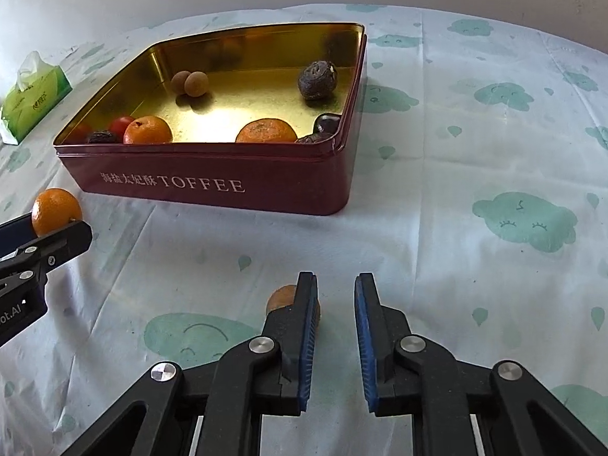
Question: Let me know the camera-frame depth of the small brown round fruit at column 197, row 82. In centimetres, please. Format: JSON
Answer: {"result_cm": 27.2}

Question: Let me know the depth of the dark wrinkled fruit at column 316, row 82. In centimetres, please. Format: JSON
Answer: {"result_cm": 24.8}

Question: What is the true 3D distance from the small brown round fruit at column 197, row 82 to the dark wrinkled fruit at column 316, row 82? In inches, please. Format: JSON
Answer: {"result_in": 4.7}

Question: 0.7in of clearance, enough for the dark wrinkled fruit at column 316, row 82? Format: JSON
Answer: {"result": false}

